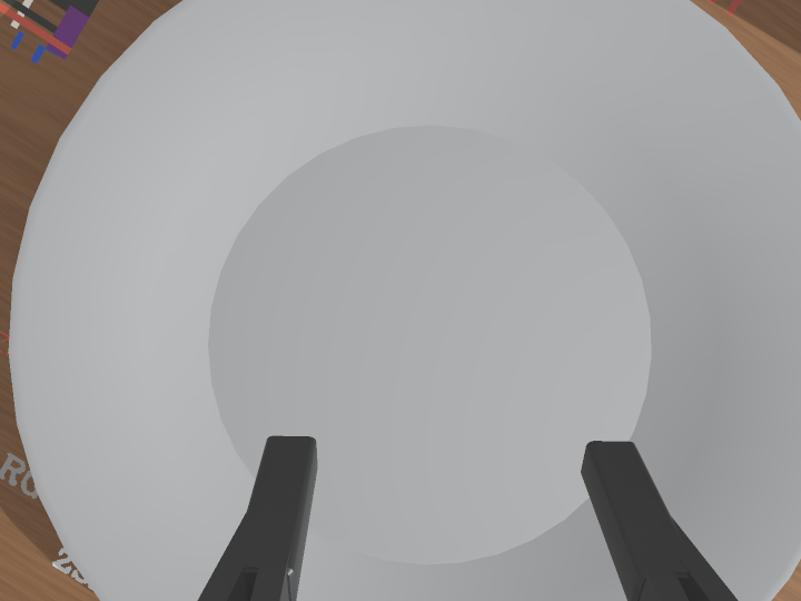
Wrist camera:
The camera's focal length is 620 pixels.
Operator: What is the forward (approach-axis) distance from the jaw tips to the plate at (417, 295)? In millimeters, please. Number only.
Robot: 103
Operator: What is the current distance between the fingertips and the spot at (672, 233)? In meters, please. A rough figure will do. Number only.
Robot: 0.13
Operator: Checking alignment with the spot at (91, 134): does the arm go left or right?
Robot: left
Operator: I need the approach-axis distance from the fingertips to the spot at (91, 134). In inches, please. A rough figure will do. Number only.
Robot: 4
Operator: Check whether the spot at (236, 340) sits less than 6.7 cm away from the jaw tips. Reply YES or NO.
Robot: NO
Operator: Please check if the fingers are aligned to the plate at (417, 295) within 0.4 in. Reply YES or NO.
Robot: NO
